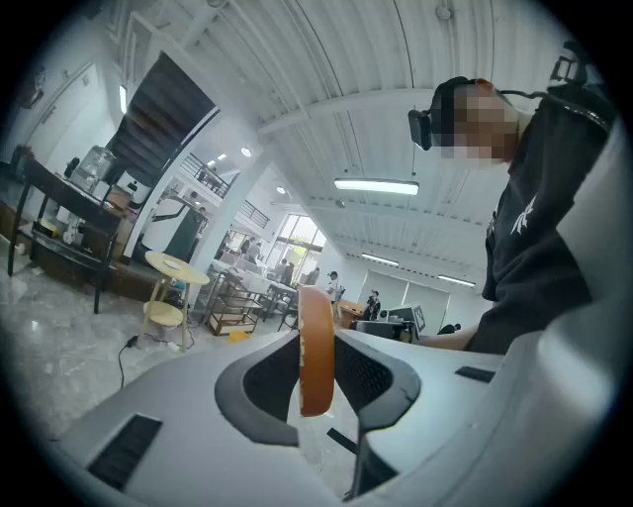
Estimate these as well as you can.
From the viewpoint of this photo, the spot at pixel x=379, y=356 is 0.06 m away.
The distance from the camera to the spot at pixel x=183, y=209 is 1.30 m.
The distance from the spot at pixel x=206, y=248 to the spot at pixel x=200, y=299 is 0.62 m.
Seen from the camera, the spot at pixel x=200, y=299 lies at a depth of 1.46 m.
